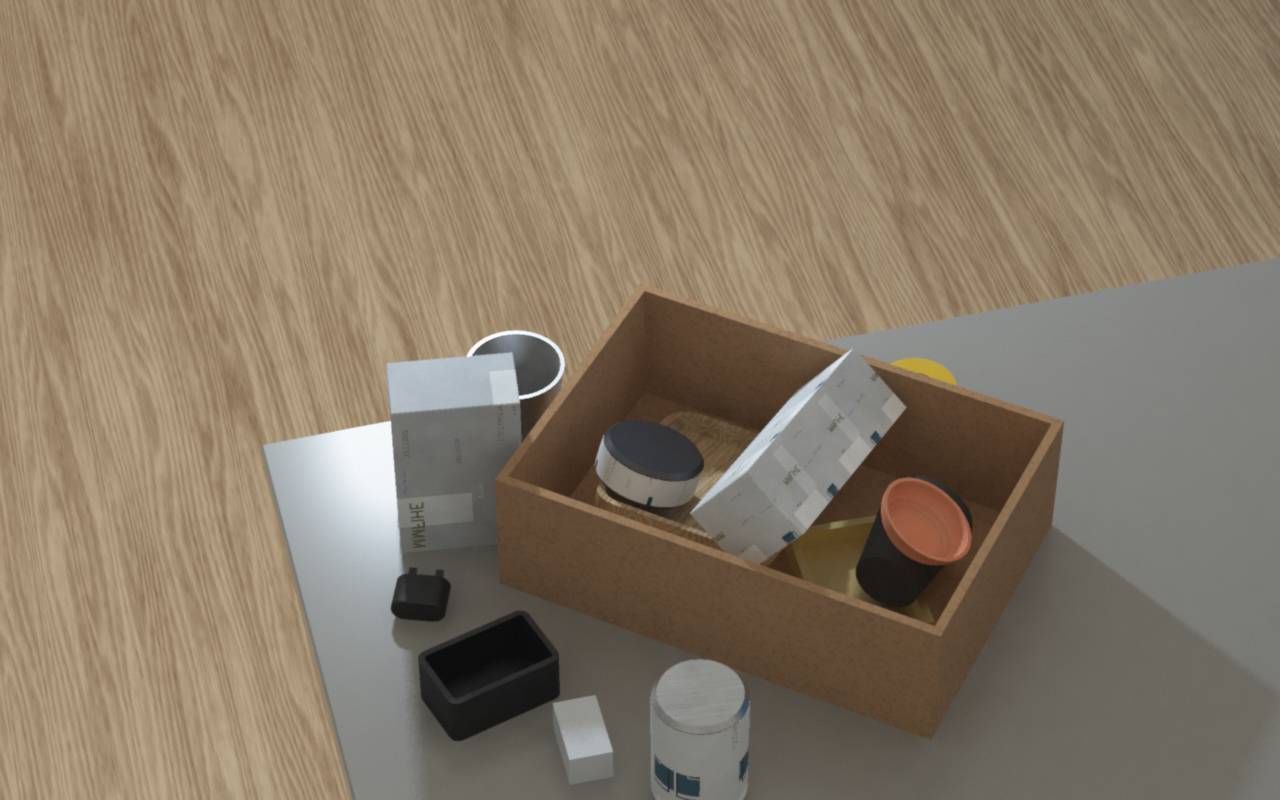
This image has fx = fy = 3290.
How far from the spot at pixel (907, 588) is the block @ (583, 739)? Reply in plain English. As the crow flies, the block @ (583, 739) to the spot at pixel (907, 588) is 1 foot.
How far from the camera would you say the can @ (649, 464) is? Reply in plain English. From the lens, the can @ (649, 464) is about 9 feet away.
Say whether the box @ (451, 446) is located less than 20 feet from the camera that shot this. yes
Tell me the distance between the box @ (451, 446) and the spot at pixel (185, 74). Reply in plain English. The Euclidean distance from the box @ (451, 446) to the spot at pixel (185, 74) measures 7 feet.
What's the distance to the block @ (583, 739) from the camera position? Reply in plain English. The depth at the block @ (583, 739) is 8 feet.
